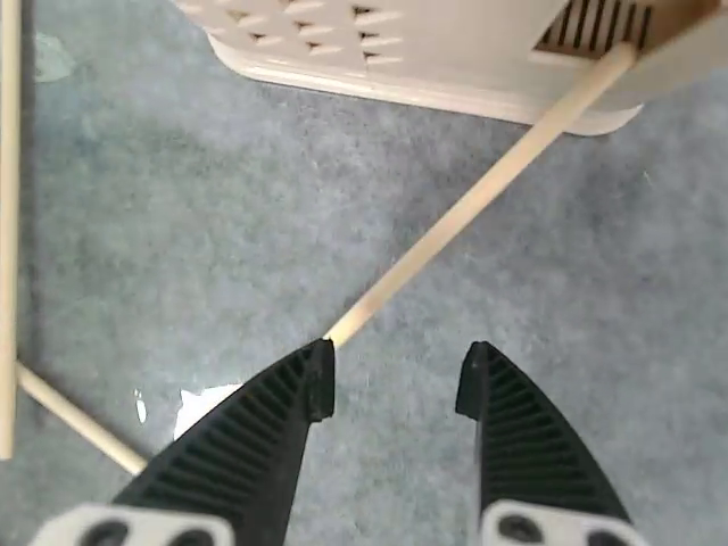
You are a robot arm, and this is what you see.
est. distance the basket at (432,58) to pixel (355,263):
7 cm
camera range to pixel (270,410):
10 cm
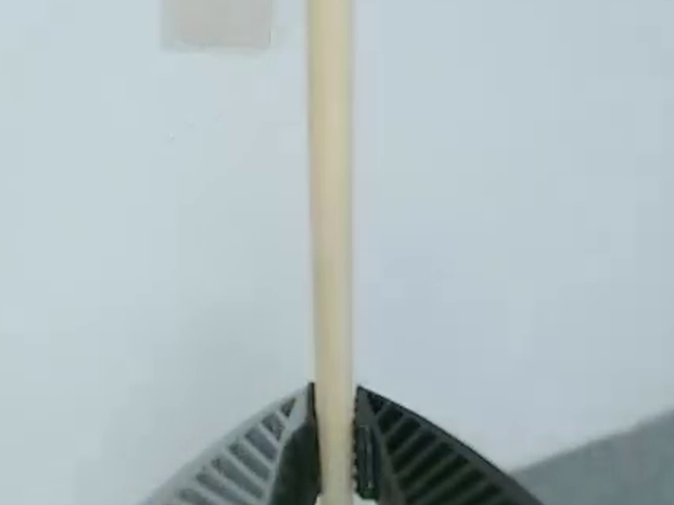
est. distance pixel (634,31) to pixel (622,458):
35 cm
camera range to pixel (634,31):
46 cm
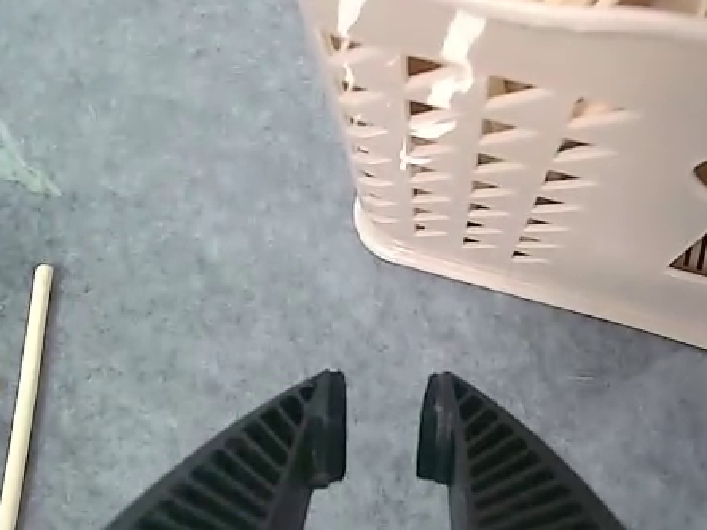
est. distance the basket at (515,201) to pixel (19,524):
19 cm
camera range to pixel (19,524):
24 cm
